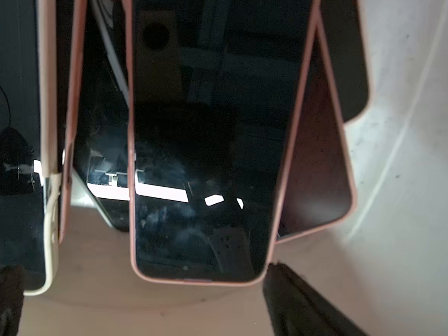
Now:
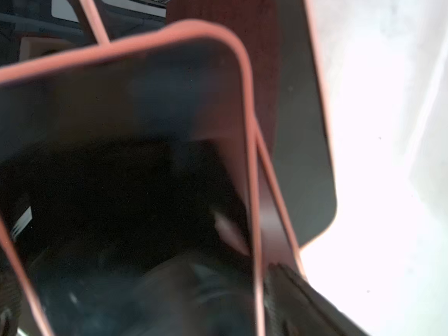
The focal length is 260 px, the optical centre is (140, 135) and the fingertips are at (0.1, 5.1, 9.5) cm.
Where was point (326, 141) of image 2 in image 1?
[359, 32]
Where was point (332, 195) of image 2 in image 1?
[366, 82]
